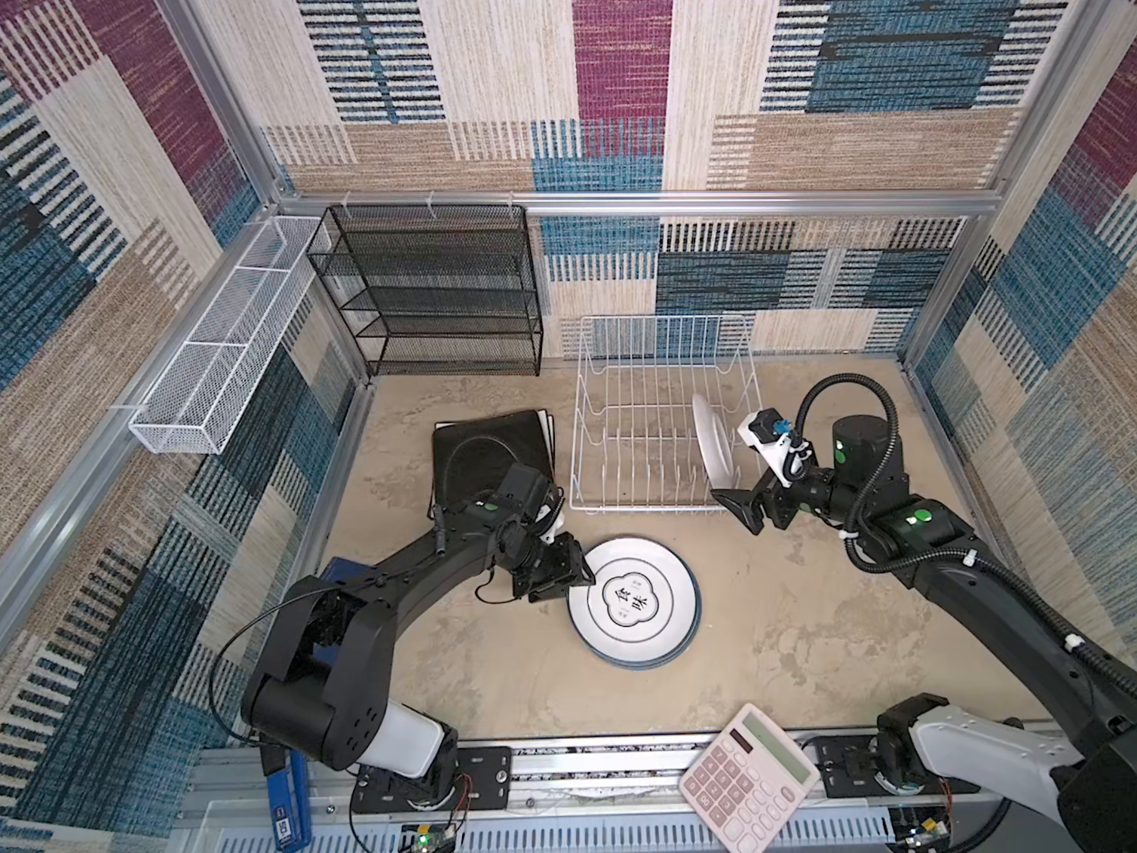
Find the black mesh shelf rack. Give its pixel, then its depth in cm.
(399, 280), 110.7 cm
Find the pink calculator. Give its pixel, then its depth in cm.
(755, 789), 72.1 cm
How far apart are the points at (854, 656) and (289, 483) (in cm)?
96.5
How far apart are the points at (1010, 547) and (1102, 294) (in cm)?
43.7
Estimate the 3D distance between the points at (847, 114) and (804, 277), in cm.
31.4
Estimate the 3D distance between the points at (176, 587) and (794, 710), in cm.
84.2
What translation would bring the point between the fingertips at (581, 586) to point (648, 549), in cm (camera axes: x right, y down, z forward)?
10.3, -4.4, 5.0
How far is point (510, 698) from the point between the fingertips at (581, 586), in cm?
18.3
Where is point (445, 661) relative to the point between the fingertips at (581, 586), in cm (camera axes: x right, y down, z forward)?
-20.1, 10.6, -1.6
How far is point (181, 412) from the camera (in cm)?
70.5
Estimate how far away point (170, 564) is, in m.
0.73
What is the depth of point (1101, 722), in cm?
41.5
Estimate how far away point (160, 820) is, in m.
0.71
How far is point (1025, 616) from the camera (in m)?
0.48
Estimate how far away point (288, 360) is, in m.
1.00
